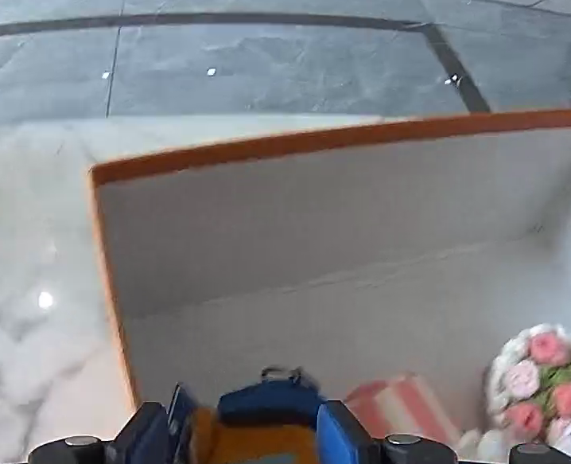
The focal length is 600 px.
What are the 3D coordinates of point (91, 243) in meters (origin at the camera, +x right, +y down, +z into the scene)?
(-0.113, 0.006, 0.337)

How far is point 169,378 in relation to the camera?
0.936 ft

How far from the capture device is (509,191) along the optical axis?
13.23 inches

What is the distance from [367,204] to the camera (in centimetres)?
30.3

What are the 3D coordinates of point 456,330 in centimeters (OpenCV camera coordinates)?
(9.7, 5.5, 32.9)

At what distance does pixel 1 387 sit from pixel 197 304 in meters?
0.114

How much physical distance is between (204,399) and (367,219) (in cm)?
12.3

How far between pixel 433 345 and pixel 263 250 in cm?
10.7

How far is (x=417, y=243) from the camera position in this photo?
0.345m

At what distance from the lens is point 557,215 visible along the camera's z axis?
364mm

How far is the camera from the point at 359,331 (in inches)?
12.60

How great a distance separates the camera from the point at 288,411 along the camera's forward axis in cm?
24.4

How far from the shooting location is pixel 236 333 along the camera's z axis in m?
0.311

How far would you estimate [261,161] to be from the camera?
0.841 ft

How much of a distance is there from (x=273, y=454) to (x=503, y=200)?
8.01 inches

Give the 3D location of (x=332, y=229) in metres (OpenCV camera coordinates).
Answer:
(0.024, -0.001, 0.309)

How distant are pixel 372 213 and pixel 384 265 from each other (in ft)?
0.171
